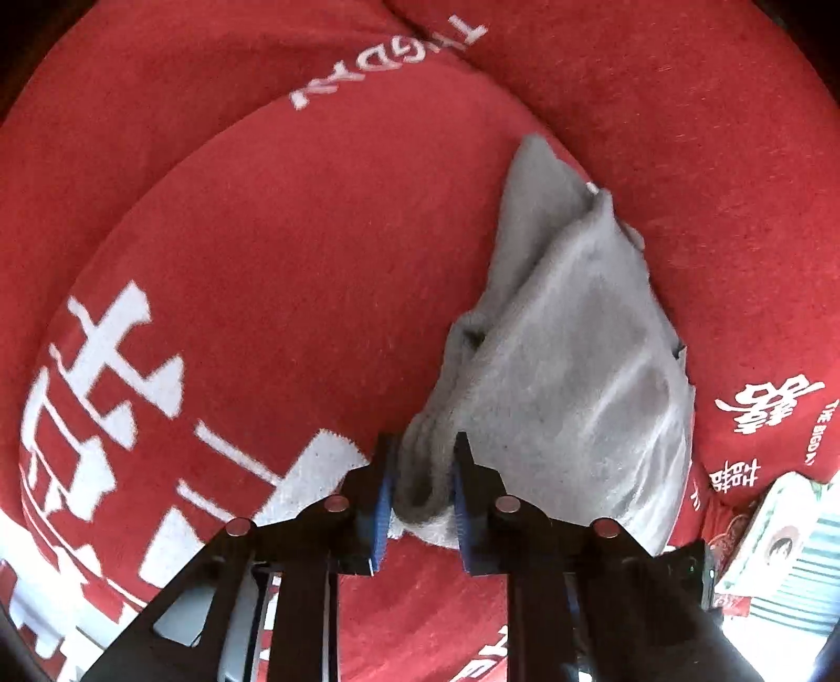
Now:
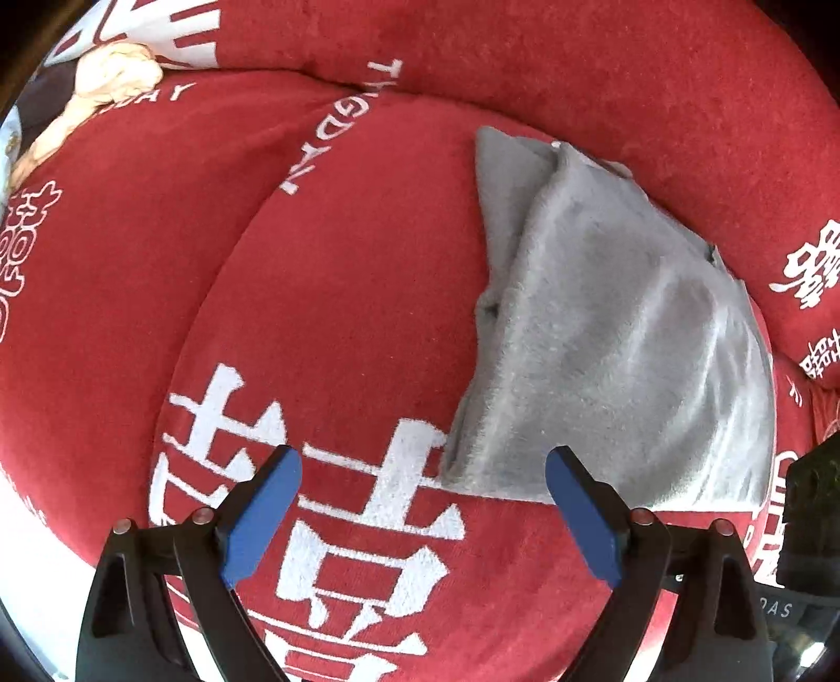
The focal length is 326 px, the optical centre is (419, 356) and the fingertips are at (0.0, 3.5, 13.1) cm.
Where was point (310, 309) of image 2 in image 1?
[261, 253]
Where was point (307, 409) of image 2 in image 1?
[214, 379]
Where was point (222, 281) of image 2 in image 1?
[173, 178]
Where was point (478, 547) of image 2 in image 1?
[366, 585]
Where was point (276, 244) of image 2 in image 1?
[253, 158]
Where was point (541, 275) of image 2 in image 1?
[546, 305]
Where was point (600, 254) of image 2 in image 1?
[597, 309]
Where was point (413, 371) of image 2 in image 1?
[354, 374]
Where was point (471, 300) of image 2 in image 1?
[449, 312]
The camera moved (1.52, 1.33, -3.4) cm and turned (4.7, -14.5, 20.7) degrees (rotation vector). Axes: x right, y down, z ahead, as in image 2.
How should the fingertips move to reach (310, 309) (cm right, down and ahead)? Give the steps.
In image 1: (261, 253)
Lens distortion: too large to triangulate
Estimated depth ~ 16.5 cm
Right of the camera ~ -5.8 cm
Down from the camera ~ -2.5 cm
From the fingertips = (right, down, depth) - fingertips = (-5.8, -2.5, 16.5) - (0.0, 3.5, 13.1) = (-5.8, -6.0, 3.4) cm
Would the fingertips close on that exact spot? no
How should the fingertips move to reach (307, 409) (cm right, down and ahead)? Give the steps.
In image 1: (214, 379)
Lens distortion: too large to triangulate
Estimated depth ~ 15.0 cm
Right of the camera ~ -5.5 cm
Down from the camera ~ 2.6 cm
From the fingertips = (right, down, depth) - fingertips = (-5.5, 2.6, 15.0) - (0.0, 3.5, 13.1) = (-5.5, -0.9, 1.9) cm
Would the fingertips close on that exact spot? no
